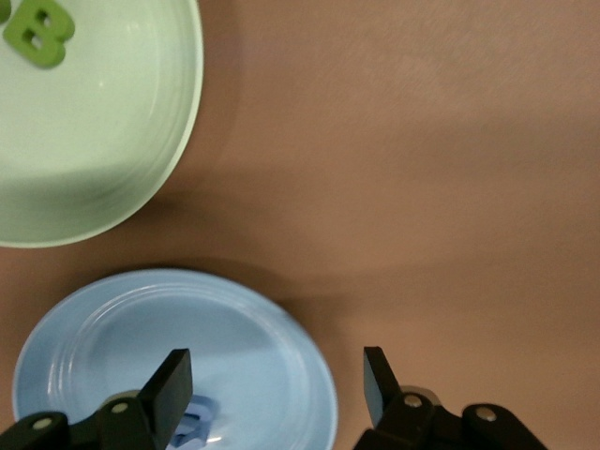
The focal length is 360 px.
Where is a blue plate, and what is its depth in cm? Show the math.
Position in the image: (100, 342)
Endpoints: (32, 333), (331, 380)
Span in the image = √((331 − 32)² + (380 − 333)²) = 303 px
Real span ≈ 17.3 cm
Depth = focal length × real span ÷ span in the image = 360 × 17.3 ÷ 303 = 20.6 cm
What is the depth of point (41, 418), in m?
0.10
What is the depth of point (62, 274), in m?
0.22
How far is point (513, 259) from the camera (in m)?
0.22
